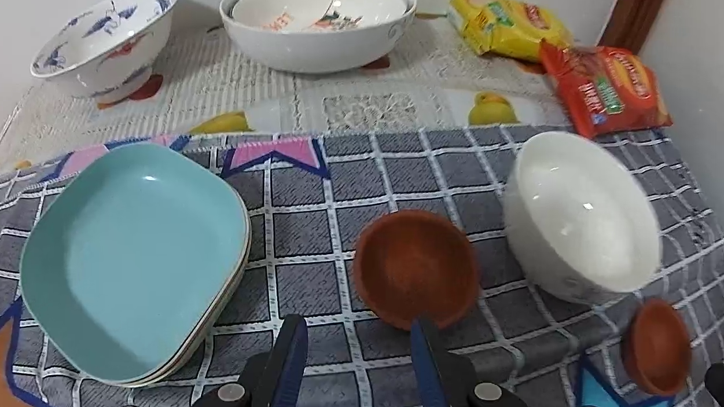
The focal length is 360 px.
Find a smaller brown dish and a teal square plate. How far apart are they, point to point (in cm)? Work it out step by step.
Smaller brown dish: pixel (414, 262), depth ≈ 21.1 cm
Teal square plate: pixel (133, 262), depth ≈ 19.4 cm
Gap in the image plane ≈ 17.6 cm
Depth gap = 21.1 - 19.4 = 1.7 cm
Straight-line distance = √(gap in the image plane² + depth gap²) = √(17.6² + 1.7²) = 17.7 cm
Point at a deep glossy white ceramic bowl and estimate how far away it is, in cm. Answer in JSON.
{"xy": [330, 19], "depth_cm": 36.3}
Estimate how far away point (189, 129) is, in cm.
27.5
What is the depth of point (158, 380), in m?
0.146
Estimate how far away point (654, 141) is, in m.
0.328
